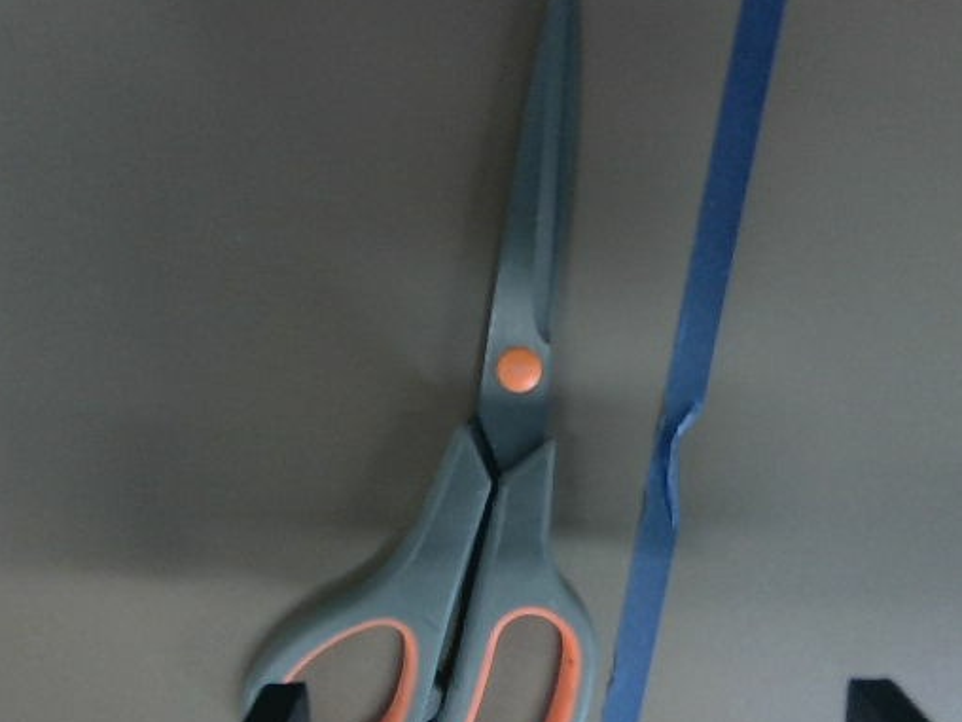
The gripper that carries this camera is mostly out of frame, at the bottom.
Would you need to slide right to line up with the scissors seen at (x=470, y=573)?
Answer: No.
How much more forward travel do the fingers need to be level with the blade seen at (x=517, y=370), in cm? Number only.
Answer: 4.1
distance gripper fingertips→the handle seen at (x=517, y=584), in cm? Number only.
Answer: 4.5
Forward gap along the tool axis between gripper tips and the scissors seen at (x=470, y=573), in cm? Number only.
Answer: 4.6
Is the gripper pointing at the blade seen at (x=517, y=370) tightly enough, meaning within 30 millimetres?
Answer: No.
